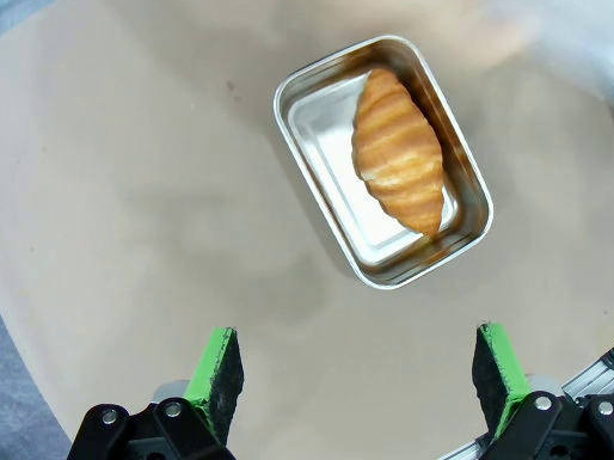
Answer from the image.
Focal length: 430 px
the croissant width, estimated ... 7 cm.
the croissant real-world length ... 12 cm.
